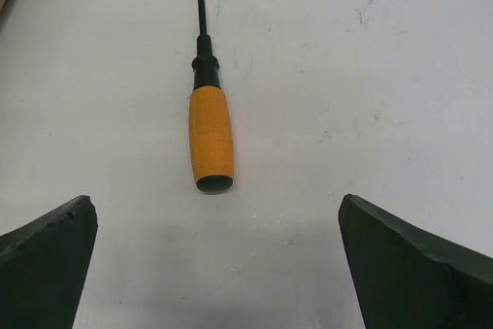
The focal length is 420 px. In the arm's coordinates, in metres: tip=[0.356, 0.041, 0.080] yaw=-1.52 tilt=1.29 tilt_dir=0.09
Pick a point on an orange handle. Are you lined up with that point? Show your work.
Orange handle: at (212, 141)
Where the gripper would land if lowered straight down: (241, 238)
Gap right in the image ≈ -0.012 m
Gap up in the image ≈ 0.045 m
Image right, in the arm's axes = (cos(yaw), sin(yaw)) = (cos(-1.52), sin(-1.52)) = (0.051, -0.999)
Image up, in the arm's axes = (-sin(yaw), cos(yaw)) = (0.999, 0.051)
Move = gap right * image right + gap up * image up = -0.012 * (0.051, -0.999) + 0.045 * (0.999, 0.051) = (0.044, 0.014) m
Goal = tip + move = (0.356, 0.041) + (0.044, 0.014) = (0.400, 0.055) m
Distance to move = sqrt(0.044^2 + 0.014^2) = 0.046 m
Lined up (within 0.02 m)? 0.046 >= 0.02, so no
